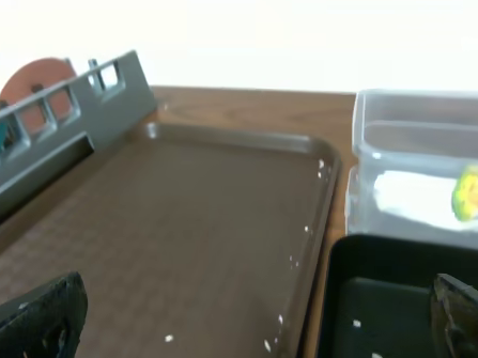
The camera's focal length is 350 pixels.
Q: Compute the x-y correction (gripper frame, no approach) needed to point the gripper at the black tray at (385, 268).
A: 102 mm right, 104 mm down
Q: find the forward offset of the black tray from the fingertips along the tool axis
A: 142 mm
